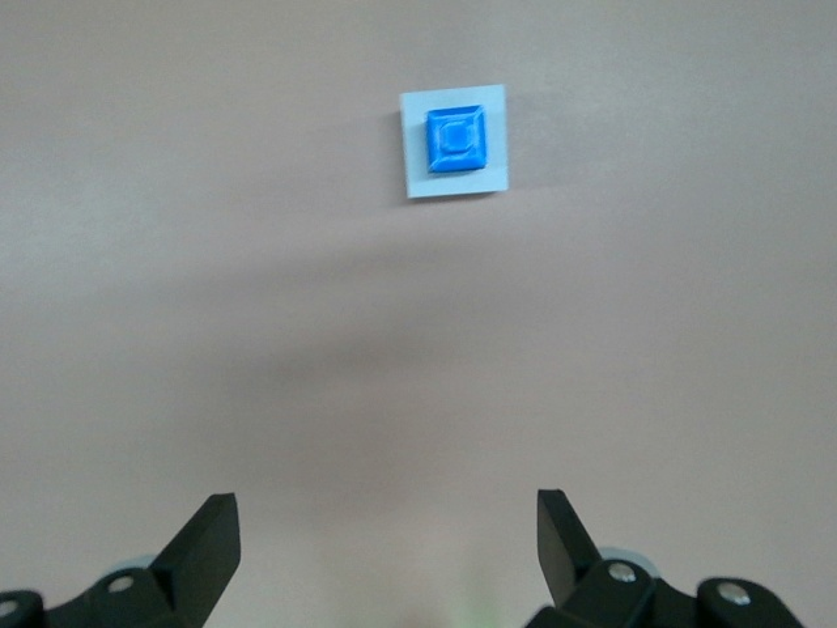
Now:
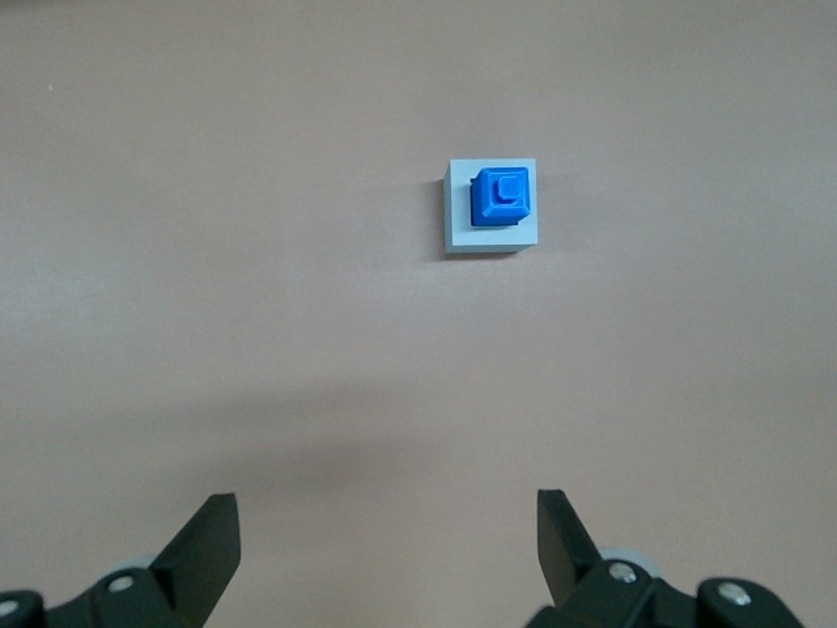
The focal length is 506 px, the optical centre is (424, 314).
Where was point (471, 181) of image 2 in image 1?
[426, 118]
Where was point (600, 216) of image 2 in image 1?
[595, 143]
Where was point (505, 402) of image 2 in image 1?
[483, 354]
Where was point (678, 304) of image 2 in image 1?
[683, 243]
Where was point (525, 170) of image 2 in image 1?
[479, 110]
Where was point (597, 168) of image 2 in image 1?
[592, 82]
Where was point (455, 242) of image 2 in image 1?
[413, 193]
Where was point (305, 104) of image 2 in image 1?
[241, 25]
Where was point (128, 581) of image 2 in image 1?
on the gripper
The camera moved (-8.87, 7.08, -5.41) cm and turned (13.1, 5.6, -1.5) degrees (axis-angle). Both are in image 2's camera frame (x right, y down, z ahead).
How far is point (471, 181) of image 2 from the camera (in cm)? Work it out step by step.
Match in image 1: (426, 118)
Lens distortion: small
With the camera's turn undone = (426, 118) rotated by (-13.1, -5.6, 1.5) degrees = (381, 241)
Shift in x = 381 - 471 = -90 px
Pixels from centre = 381 - 424 = -43 px
Depth = (focal length * move right - pixels from centre * move ahead) / shift = (506 * (-8.87) - (-43) * (-5.41)) / (-90) = (-4488.22 - 232.63) / (-90) = -4720.85 / (-90) = 52.5 cm
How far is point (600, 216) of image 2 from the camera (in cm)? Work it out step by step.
Match in image 1: (595, 143)
Lens distortion: small
With the camera's turn undone = (595, 143) rotated by (-13.1, -5.6, 1.5) degrees = (537, 271)
Shift in x = 537 - 600 = -63 px
Pixels from centre = 537 - 424 = 113 px
Depth = (focal length * move right - pixels from centre * move ahead) / shift = (506 * (-8.87) - 113 * (-5.41)) / (-63) = (-4488.22 - (-611.33)) / (-63) = -3876.89 / (-63) = 61.5 cm
